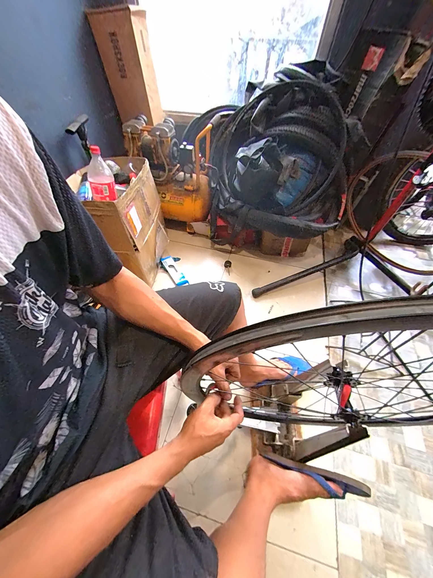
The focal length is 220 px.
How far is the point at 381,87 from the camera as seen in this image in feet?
3.172

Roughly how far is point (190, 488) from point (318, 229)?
124.6cm

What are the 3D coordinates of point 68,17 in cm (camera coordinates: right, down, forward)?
(-64.6, -118.3, 95.0)

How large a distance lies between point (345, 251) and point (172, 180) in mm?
1164

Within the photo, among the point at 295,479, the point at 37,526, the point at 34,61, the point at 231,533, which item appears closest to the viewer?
the point at 37,526

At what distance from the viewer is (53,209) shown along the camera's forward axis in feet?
0.799

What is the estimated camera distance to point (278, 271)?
1324 mm

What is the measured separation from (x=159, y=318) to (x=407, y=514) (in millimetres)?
1009

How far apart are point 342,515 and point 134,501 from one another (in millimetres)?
786

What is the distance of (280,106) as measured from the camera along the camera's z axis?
1092 mm

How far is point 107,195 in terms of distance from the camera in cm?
86.5

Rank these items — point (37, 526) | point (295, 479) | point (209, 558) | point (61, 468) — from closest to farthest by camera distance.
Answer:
1. point (37, 526)
2. point (61, 468)
3. point (209, 558)
4. point (295, 479)

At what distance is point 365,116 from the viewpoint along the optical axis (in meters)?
1.102

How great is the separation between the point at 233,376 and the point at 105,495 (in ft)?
0.935

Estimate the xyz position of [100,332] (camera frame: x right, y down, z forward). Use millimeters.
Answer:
(-230, 87, 433)

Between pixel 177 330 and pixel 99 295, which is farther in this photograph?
pixel 177 330

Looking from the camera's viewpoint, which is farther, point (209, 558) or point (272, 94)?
point (272, 94)

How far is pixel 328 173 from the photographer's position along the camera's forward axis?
3.818ft

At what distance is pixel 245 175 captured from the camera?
113.5 centimetres

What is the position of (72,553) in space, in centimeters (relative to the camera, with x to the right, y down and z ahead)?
(-15.5, 28.5, 23.4)

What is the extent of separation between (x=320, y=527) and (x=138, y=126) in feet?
6.001

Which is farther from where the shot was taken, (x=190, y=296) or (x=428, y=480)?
(x=428, y=480)

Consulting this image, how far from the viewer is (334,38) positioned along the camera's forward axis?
41.86 inches
